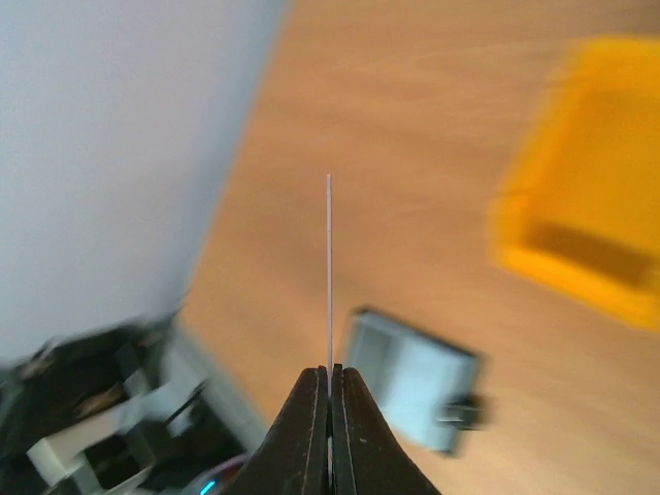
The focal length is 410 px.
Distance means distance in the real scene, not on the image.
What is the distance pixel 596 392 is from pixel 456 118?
0.287 m

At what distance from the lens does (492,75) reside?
0.413 m

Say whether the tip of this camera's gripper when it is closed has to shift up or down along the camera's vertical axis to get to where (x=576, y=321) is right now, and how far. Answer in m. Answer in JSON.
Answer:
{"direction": "down", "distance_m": 0.030}

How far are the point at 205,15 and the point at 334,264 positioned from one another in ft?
1.613

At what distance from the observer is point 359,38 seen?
0.545 metres

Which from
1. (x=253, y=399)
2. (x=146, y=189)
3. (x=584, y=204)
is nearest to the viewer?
(x=584, y=204)

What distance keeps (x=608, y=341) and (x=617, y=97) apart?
0.651 feet

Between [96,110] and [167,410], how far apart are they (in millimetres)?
522

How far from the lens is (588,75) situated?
306 mm

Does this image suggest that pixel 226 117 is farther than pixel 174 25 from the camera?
Yes

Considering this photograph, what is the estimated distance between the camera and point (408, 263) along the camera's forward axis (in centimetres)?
44.6

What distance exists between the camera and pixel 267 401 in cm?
56.1

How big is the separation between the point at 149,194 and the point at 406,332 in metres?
0.531

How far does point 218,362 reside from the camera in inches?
25.55

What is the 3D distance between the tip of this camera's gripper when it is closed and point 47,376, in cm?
31.7

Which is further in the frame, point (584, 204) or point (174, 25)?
point (174, 25)

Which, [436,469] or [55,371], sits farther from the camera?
[436,469]

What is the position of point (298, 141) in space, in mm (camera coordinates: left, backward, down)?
(42, -597, -151)

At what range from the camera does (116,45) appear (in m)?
0.610

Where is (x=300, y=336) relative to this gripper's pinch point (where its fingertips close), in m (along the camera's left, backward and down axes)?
(0.036, -0.442, 0.088)

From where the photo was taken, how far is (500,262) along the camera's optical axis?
1.248 ft

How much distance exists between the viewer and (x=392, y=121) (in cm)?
48.9

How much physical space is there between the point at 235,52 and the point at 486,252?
0.589 meters

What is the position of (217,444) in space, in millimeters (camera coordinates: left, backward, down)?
(157, -574, 286)

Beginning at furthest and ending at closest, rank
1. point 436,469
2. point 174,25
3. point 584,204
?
point 174,25 → point 436,469 → point 584,204

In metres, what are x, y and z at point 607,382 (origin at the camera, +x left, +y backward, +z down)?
(-0.219, -0.313, 0.107)

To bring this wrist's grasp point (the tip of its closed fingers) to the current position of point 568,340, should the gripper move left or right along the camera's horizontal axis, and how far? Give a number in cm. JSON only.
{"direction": "right", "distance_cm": 20.0}
